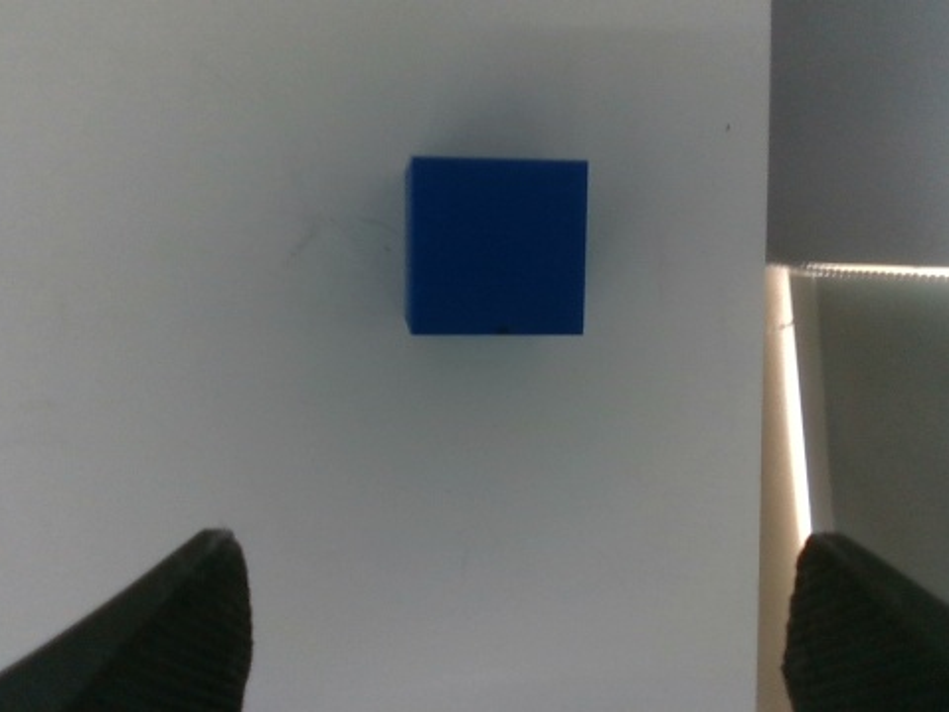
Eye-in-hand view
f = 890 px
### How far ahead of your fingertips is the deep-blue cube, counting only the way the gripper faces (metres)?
0.143 m from the fingertips.

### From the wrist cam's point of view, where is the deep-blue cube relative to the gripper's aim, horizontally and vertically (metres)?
I'd say 0.001 m left and 0.023 m up.

